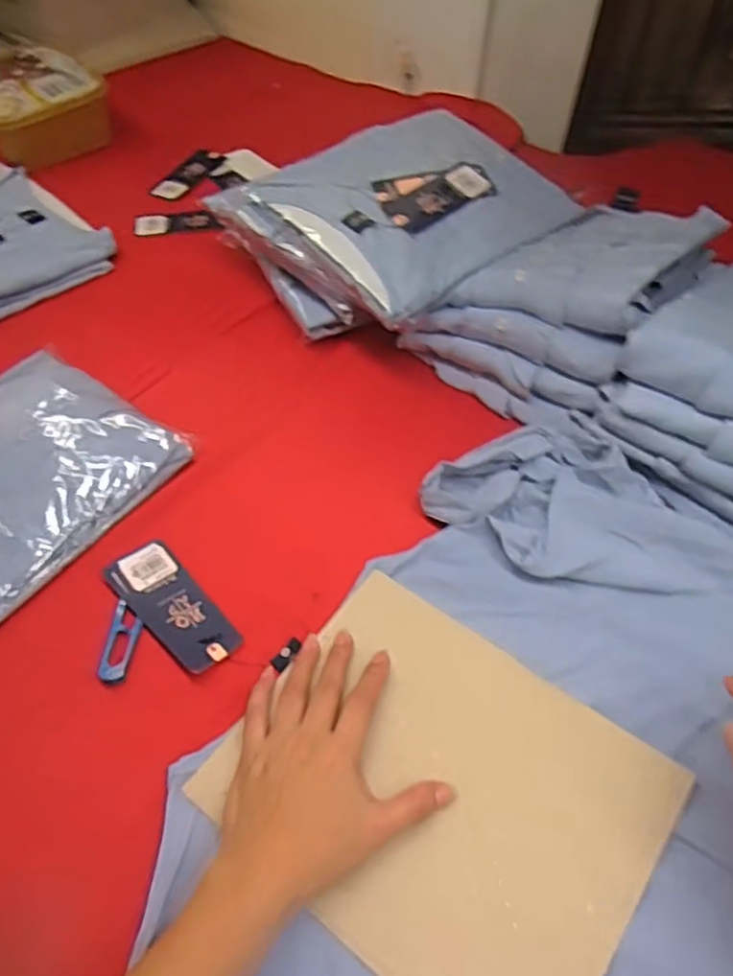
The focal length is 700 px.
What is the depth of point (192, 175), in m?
0.909
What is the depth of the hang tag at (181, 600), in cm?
51.6
